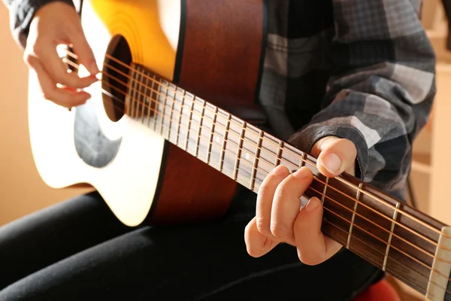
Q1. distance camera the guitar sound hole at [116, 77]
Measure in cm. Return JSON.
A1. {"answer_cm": 84.2}

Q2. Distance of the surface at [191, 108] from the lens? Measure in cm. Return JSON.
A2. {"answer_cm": 70.0}

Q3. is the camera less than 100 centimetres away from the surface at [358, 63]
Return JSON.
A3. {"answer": true}

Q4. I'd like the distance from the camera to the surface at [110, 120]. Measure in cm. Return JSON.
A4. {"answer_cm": 85.4}

